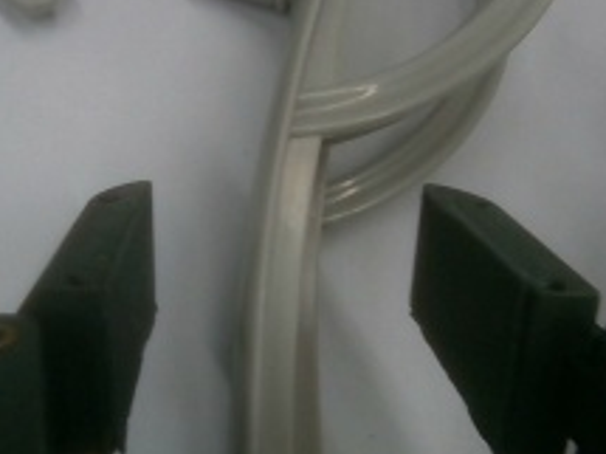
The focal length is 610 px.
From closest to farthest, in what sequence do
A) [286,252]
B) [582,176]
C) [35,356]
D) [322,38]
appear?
[35,356] → [286,252] → [322,38] → [582,176]

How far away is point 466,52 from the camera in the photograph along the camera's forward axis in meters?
0.122

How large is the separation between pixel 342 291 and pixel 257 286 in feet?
0.156

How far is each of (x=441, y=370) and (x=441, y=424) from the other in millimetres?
11

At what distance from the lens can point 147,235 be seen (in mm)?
94

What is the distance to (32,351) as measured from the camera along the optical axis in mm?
62

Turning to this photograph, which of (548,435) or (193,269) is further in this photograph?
(193,269)

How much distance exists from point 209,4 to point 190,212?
0.053m

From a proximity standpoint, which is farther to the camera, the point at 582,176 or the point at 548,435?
the point at 582,176

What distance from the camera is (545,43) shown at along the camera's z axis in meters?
0.159

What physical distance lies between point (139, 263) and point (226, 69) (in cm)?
7.0

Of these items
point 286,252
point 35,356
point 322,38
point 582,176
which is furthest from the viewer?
point 582,176

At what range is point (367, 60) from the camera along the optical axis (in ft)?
0.488

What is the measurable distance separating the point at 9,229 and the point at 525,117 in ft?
0.400

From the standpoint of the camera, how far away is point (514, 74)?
15.5 centimetres

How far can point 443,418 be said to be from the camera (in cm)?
13.2

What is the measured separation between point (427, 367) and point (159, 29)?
0.320 ft

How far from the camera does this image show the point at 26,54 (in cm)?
13.4

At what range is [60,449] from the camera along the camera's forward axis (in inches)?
2.78

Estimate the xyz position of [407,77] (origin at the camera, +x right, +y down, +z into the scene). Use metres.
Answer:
(0.020, -0.029, 0.118)

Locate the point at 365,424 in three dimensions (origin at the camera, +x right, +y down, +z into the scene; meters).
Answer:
(0.012, 0.040, 0.128)

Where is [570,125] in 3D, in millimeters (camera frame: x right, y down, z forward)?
(64, -25, 154)

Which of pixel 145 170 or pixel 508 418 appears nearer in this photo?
pixel 508 418
